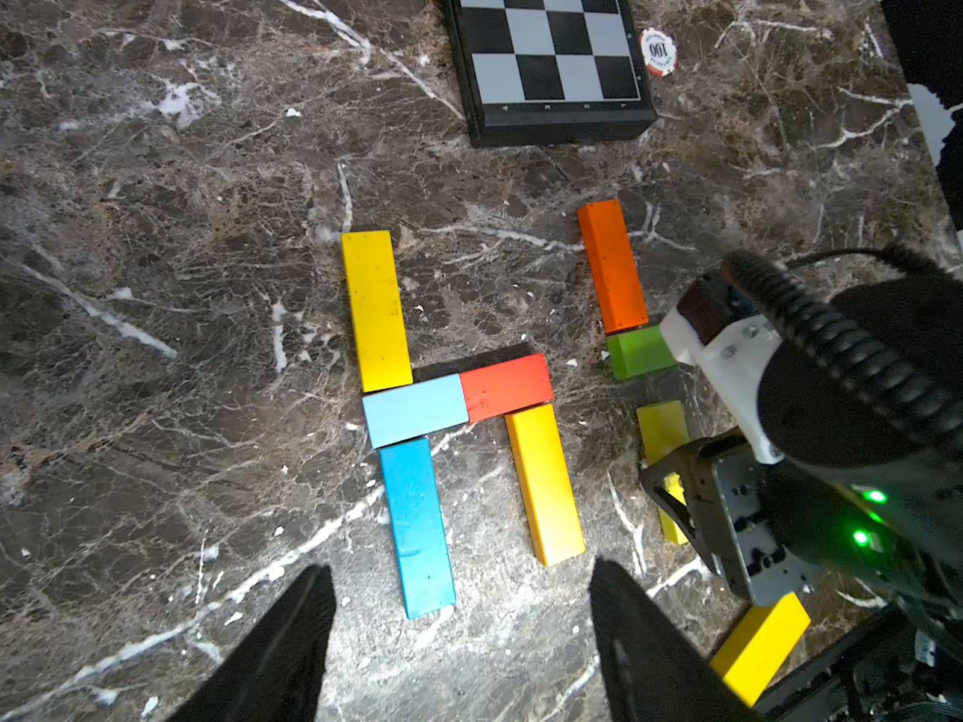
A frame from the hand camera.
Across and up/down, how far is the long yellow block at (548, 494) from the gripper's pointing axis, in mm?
58 right / 104 down

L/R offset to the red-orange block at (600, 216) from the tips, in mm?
105 right

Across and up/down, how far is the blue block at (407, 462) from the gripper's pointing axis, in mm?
28 left / 73 down

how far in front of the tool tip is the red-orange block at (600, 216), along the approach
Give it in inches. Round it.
10

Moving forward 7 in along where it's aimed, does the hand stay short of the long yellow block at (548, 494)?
No

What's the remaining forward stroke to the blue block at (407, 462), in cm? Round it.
12

